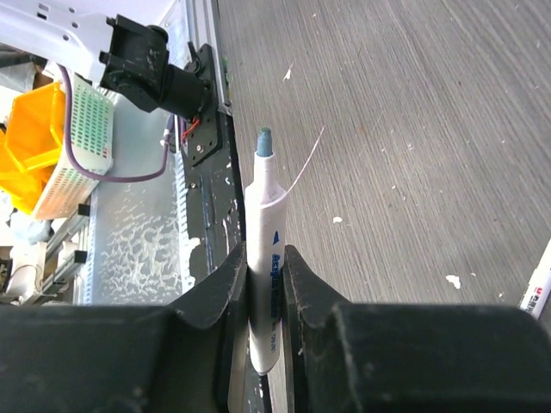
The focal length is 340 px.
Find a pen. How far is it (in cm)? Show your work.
Location: (264, 195)
Edge pixels: (247, 251), (283, 251)
Span in the image = 283 - 247 = 36 px
Physical span ≈ 1.2 cm
Depth = focal length × physical span / span in the image = 340 × 1.2 / 36 = 11.3 cm
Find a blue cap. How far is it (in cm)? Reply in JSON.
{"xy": [264, 151], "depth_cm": 10.6}
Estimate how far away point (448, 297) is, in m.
0.226
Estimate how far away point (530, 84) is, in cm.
21.5
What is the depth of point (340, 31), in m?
0.342
